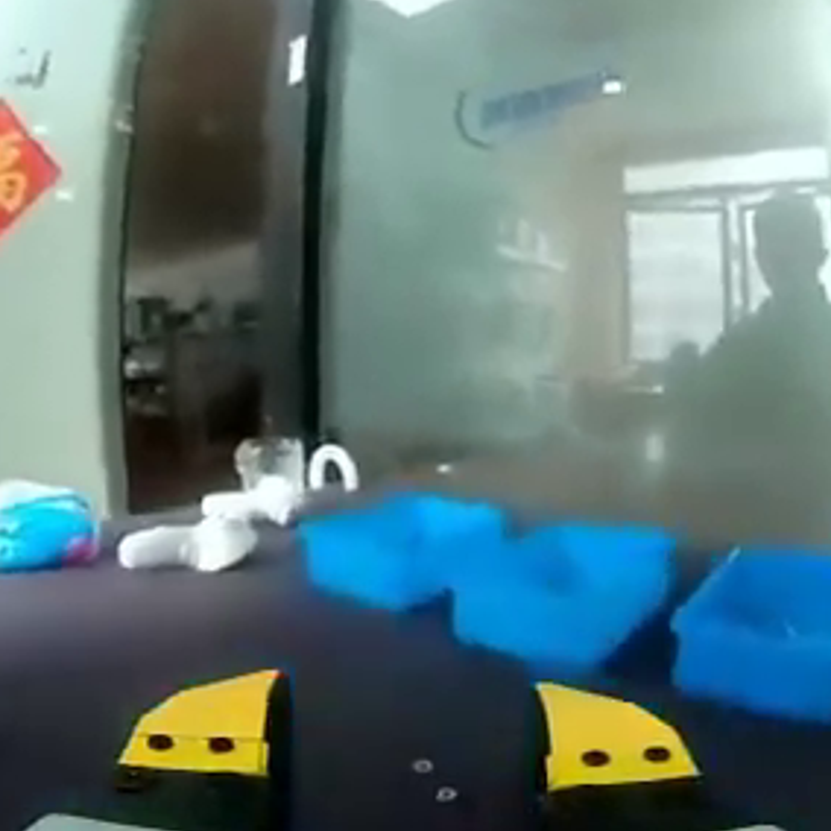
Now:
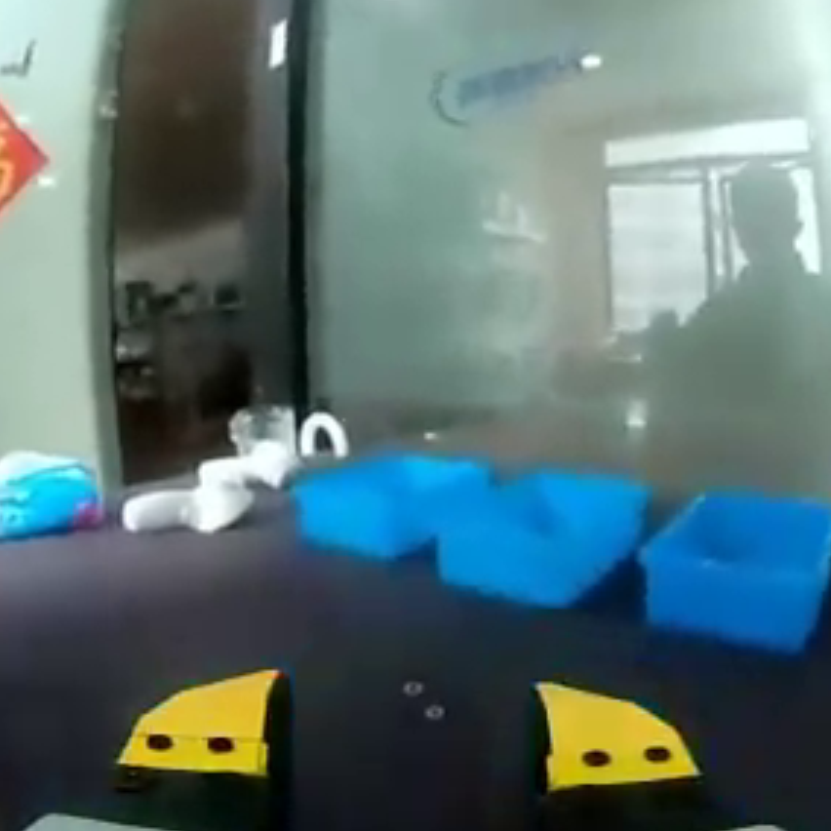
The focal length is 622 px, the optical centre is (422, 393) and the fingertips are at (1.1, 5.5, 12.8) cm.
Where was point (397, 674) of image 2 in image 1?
[407, 742]
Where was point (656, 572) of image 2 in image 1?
[689, 639]
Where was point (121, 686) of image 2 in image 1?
[109, 730]
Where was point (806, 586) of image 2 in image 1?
out of view
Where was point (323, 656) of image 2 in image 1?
[326, 688]
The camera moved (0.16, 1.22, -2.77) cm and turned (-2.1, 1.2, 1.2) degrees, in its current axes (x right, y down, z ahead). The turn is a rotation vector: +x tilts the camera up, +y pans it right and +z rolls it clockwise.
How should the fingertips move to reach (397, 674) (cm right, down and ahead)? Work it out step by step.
Match in image 1: (407, 742)
Lens distortion: too large to triangulate
Estimated depth ≈ 32.1 cm
Right of the camera ≈ -1.4 cm
Down from the camera ≈ 15.6 cm
From the fingertips = (right, down, depth) − fingertips = (-1.4, 15.6, 32.1) − (1.1, 5.5, 12.8) = (-2.5, 10.1, 19.3) cm
Between the fingers? no
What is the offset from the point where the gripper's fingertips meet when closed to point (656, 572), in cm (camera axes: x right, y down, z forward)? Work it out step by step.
Match in image 1: (689, 639)
Lens distortion: too large to triangulate
Estimated depth ≈ 35.5 cm
Right of the camera ≈ 14.5 cm
Down from the camera ≈ 11.1 cm
From the fingertips = (right, down, depth) − fingertips = (14.5, 11.1, 35.5) − (1.1, 5.5, 12.8) = (13.4, 5.6, 22.7) cm
Between the fingers? no
